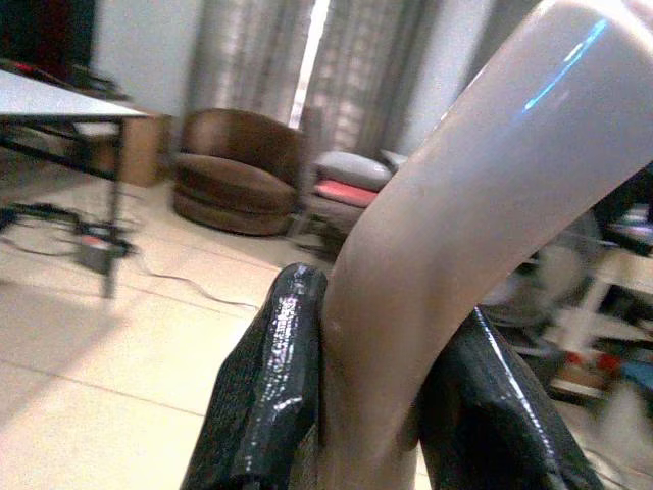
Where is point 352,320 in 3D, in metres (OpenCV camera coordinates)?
(0.004, 0.012, 0.064)

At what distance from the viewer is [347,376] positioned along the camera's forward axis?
0.07m

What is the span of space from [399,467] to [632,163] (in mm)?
63

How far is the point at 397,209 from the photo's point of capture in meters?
0.06

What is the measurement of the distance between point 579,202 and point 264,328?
51 mm

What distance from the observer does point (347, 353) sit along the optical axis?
0.07 m

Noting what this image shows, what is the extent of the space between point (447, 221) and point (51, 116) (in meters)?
1.10

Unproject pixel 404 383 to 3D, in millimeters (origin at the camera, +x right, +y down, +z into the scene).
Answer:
(12, 22, 64)

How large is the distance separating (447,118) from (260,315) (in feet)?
0.14

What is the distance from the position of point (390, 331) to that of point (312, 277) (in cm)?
2.2

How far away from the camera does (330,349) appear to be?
0.07 m

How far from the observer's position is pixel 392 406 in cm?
6.6

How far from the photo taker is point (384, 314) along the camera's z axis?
61 millimetres

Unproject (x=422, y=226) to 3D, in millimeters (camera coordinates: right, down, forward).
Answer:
(14, -2, 58)

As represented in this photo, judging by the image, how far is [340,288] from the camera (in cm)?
6.6

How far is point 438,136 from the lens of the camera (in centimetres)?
6.2

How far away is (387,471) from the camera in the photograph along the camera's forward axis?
0.07m
